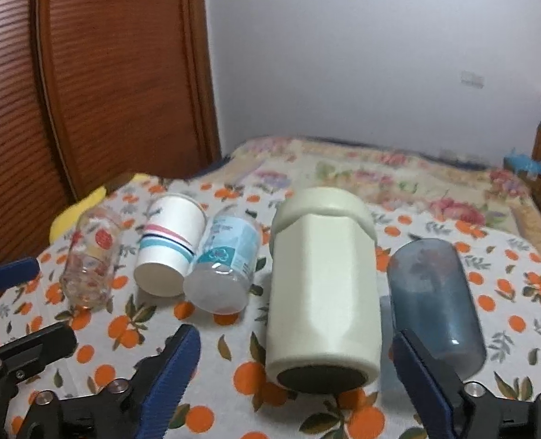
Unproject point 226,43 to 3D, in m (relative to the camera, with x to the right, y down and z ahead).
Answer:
(-0.382, -1.429, 1.984)

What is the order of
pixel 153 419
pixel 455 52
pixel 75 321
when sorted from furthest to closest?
pixel 455 52, pixel 75 321, pixel 153 419

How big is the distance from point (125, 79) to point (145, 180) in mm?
614

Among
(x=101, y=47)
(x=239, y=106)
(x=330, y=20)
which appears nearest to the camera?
(x=101, y=47)

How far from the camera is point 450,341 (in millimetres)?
132

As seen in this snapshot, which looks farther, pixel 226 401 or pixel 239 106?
pixel 239 106

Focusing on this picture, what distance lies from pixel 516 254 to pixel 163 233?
402 mm

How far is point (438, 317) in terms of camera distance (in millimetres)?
148

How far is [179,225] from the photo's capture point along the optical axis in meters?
0.265

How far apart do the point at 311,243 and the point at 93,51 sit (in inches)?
38.29

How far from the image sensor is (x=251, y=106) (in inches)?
87.80

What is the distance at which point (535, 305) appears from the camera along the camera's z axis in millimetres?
192

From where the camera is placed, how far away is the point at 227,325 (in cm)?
22.8

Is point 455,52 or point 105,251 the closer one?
point 105,251

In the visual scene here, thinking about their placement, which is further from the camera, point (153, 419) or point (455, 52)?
point (455, 52)

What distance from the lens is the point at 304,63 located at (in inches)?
74.04

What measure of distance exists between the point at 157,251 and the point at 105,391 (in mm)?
180

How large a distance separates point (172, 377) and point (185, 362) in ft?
0.042

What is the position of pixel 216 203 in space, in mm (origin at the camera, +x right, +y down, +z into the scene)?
(-77, -24, 403)

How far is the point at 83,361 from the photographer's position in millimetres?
197

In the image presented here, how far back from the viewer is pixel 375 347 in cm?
13.9

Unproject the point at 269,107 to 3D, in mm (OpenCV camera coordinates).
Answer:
(-21, -901, 2180)

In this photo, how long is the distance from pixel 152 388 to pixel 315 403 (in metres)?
0.137
